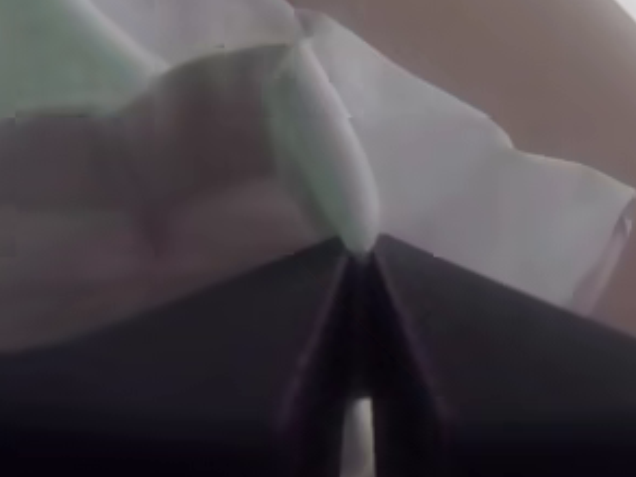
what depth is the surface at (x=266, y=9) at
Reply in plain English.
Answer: Measured from the camera, the surface at (x=266, y=9) is 38.6 cm away.
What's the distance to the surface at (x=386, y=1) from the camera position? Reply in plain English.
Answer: The camera sees the surface at (x=386, y=1) at a depth of 41.9 cm.
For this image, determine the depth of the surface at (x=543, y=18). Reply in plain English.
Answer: The surface at (x=543, y=18) appears at a camera distance of 42.9 cm.
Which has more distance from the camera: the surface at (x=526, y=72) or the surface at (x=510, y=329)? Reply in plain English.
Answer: From the camera's viewpoint, the farther of the surface at (x=510, y=329) and the surface at (x=526, y=72) is the surface at (x=526, y=72).
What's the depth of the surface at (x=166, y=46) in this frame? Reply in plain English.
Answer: Relative to the camera, the surface at (x=166, y=46) sits at a depth of 37.6 cm.
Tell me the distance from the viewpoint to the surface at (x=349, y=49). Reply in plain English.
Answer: The z-distance from the camera to the surface at (x=349, y=49) is 38.5 cm.
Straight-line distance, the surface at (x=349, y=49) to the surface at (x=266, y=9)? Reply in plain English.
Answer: Between the surface at (x=349, y=49) and the surface at (x=266, y=9), the distance is 5.0 cm.
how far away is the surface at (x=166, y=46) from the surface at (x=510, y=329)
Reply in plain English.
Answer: The vector from the surface at (x=510, y=329) to the surface at (x=166, y=46) has a length of 34.3 cm.
